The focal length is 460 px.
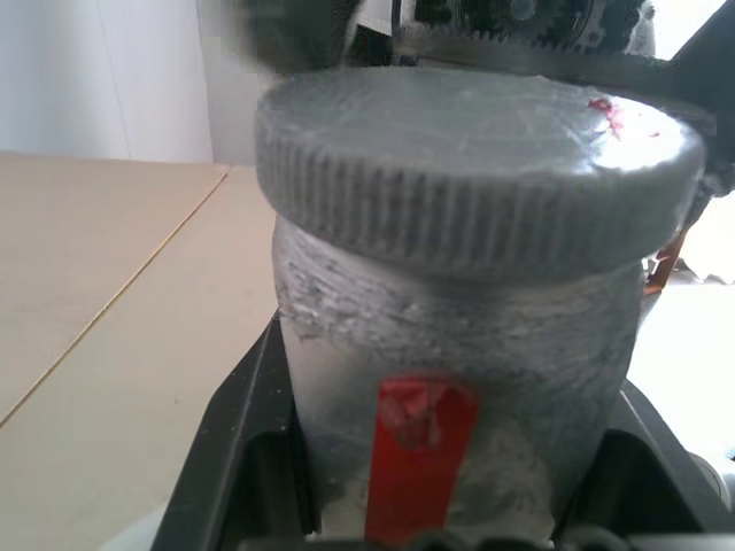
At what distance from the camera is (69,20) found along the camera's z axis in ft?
2.789

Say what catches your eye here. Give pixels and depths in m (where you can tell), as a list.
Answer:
- jar [459, 333]: 0.056 m
- red stripe label [419, 442]

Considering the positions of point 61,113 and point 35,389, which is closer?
point 35,389

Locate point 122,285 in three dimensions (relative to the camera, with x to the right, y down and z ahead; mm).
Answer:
(-220, 6, 404)

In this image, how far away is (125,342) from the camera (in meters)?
0.339

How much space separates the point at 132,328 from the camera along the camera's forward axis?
0.354 m

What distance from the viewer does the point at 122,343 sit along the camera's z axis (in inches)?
13.30

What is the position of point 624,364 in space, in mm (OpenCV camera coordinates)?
(34, 11, 60)

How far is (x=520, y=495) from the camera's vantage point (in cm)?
6.0

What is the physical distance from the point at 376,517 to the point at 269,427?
0.019 meters

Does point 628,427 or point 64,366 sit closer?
point 628,427

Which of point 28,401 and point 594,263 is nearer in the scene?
point 594,263

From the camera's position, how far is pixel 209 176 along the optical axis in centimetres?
65.6

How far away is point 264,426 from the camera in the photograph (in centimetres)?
6.0

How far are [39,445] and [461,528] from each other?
28.9 cm

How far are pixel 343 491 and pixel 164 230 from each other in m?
0.499

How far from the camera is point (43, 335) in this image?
0.337 m
